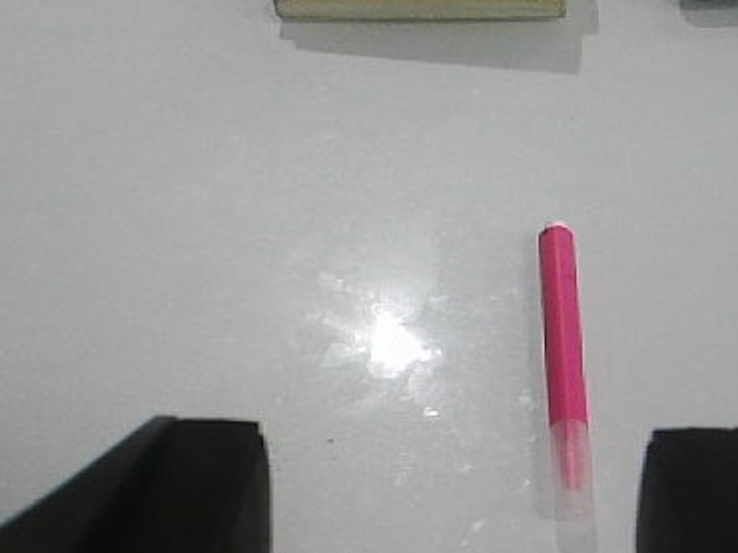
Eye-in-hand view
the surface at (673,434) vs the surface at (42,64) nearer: the surface at (673,434)
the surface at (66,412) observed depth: 41 cm
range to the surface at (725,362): 39 cm
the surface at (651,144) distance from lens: 46 cm
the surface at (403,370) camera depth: 41 cm
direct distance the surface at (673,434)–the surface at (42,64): 48 cm
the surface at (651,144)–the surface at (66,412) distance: 29 cm
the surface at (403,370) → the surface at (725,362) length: 13 cm
